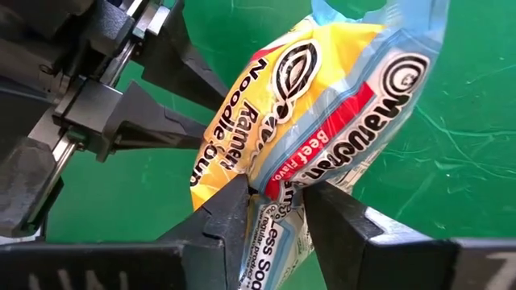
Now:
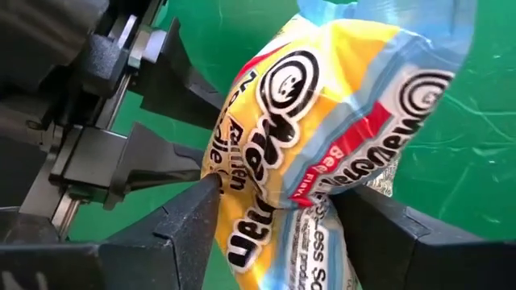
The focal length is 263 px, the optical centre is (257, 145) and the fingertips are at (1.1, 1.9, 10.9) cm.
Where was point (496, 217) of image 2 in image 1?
[443, 224]
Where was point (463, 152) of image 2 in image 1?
[426, 164]
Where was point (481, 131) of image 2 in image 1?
[444, 147]
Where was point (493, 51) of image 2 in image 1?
[466, 77]
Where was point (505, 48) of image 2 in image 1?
[477, 77]
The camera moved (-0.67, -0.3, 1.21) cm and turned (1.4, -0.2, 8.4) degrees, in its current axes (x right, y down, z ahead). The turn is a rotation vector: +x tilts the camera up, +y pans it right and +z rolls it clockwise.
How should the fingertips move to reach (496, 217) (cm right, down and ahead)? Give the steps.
In image 1: (443, 224)
Lens distortion: small
Corrected for the turn = (443, 224) rotated by (-1.4, 0.2, -8.4) degrees = (456, 203)
Parallax in x = 456 − 496 = -40 px
Pixels from centre = 456 − 257 = 199 px
Depth = (focal length × move right − pixels from centre × move ahead) ÷ parallax = (263 × (-0.67) − 199 × 1.21) ÷ (-40) = (-176.21 − 240.79) ÷ (-40) = -417 ÷ (-40) = 10.4 cm
Right of the camera ≈ 9.6 cm
Down from the camera ≈ 2.9 cm
From the fingertips = (right, down, depth) − fingertips = (9.6, 2.9, 10.4) − (1.1, 1.9, 10.9) = (8.5, 1.0, -0.5) cm
Between the fingers? no
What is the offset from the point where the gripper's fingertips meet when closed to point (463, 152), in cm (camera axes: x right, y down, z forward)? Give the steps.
In image 1: (426, 164)
Lens distortion: small
Corrected for the turn = (426, 164) rotated by (-1.4, 0.2, -8.4) degrees = (429, 145)
Parallax in x = 429 − 463 = -34 px
Pixels from centre = 429 − 257 = 172 px
Depth = (focal length × move right − pixels from centre × move ahead) ÷ parallax = (263 × (-0.67) − 172 × 1.21) ÷ (-34) = (-176.21 − 208.12) ÷ (-34) = -384.33 ÷ (-34) = 11.3 cm
Right of the camera = (x − centre x) × depth ÷ focal length = (463 − 257) × 11.3 ÷ 263 = 8.9 cm
Down from the camera = (y − centre y) × depth ÷ focal length = (152 − 145) × 11.3 ÷ 263 = 0.3 cm
From the fingertips = (right, down, depth) − fingertips = (8.9, 0.3, 11.3) − (1.1, 1.9, 10.9) = (7.8, -1.6, 0.4) cm
Between the fingers? no
